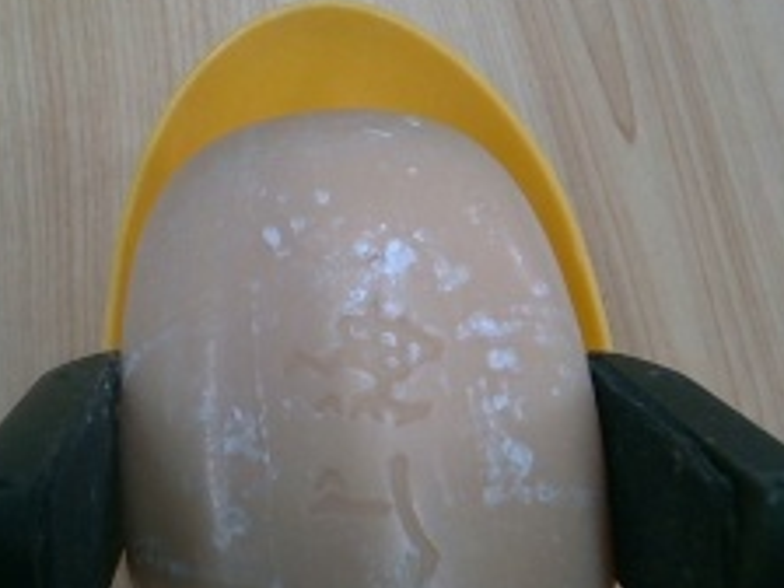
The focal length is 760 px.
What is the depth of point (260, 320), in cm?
7.9
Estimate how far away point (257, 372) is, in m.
0.078
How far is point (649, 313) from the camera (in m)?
0.168
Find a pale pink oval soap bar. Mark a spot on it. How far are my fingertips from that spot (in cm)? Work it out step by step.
Where the fingertips would meet: pixel (355, 425), depth ≈ 11.2 cm
Pale pink oval soap bar: pixel (365, 512), depth ≈ 7.3 cm
Ahead = object depth - fingertip depth = 7.3 - 11.2 = -3.9 cm
Right of the fingertips ≈ -0.2 cm
Down from the fingertips ≈ 0.6 cm
Distance = √(ahead² + right² + down²) = √((-3.9)² + (-0.2)² + 0.6²) = 4.0 cm
